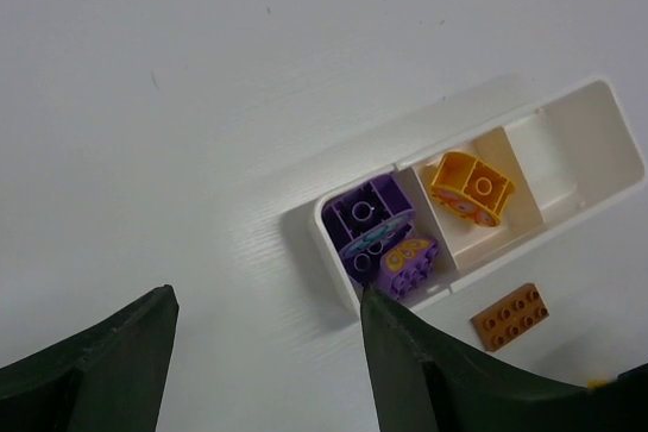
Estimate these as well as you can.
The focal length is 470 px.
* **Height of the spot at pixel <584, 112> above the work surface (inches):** 1.4
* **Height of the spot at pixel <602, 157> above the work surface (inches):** 1.4
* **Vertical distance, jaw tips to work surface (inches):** 8.0
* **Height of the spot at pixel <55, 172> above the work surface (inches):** 0.0
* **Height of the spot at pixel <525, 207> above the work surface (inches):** 1.2
